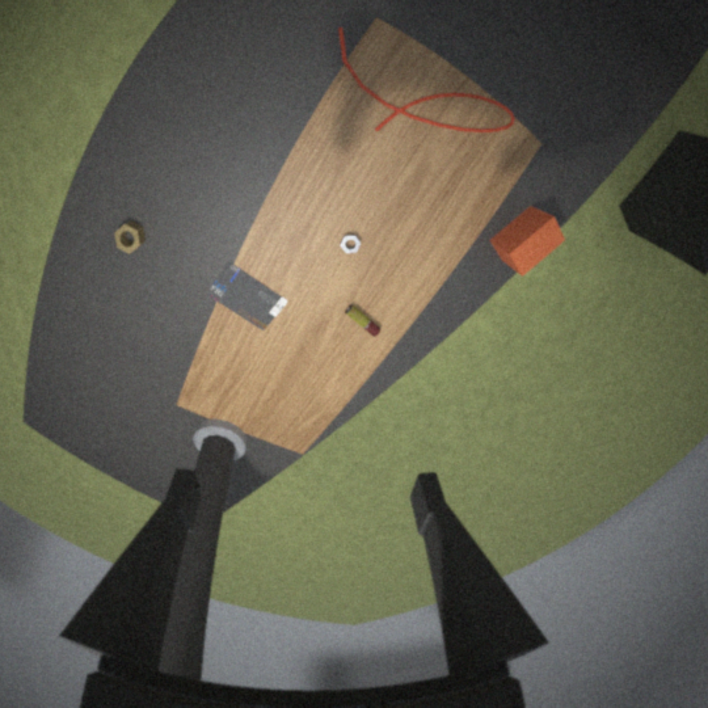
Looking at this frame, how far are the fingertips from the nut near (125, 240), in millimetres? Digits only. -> 367
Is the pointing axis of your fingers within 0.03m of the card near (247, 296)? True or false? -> False.
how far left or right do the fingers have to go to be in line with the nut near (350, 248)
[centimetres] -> right by 4.6
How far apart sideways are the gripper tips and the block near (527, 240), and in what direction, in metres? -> right by 0.235
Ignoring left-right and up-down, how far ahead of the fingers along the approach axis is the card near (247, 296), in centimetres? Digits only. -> 29.8
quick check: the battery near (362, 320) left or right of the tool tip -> right
